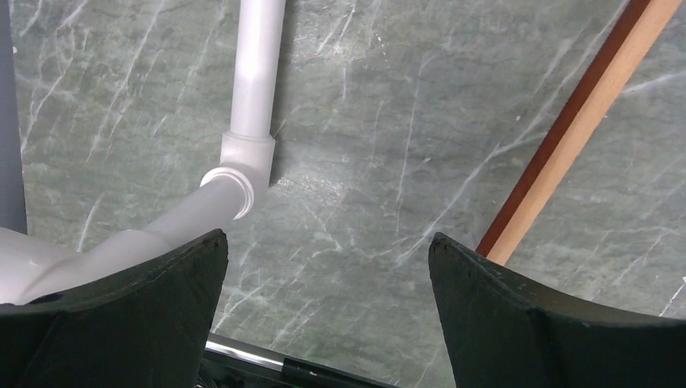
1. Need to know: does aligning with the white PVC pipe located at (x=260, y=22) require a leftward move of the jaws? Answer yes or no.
yes
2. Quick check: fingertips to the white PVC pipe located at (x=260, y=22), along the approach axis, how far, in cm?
Around 12.2 cm to go.
